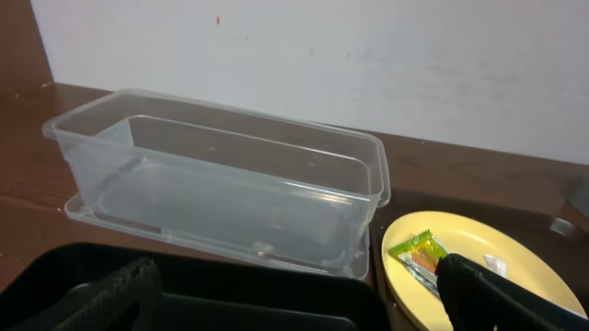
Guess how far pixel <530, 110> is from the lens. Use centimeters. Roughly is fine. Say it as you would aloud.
Fifty-seven centimetres

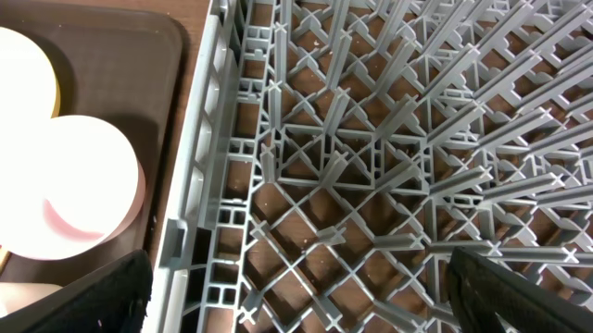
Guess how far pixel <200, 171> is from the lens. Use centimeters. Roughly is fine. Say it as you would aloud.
Twenty-three centimetres

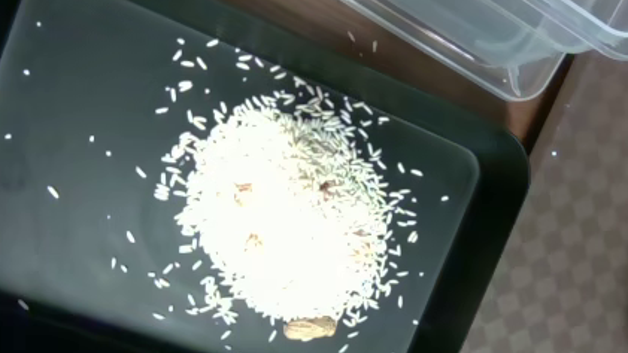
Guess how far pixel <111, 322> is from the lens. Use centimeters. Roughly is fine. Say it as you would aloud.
Twenty-six centimetres

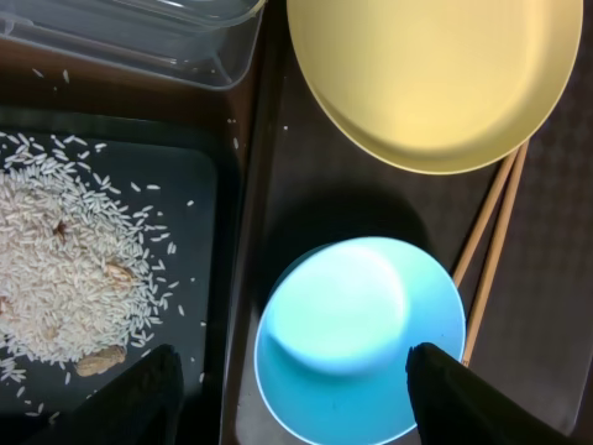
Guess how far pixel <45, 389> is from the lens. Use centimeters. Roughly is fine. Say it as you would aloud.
Twenty-two centimetres

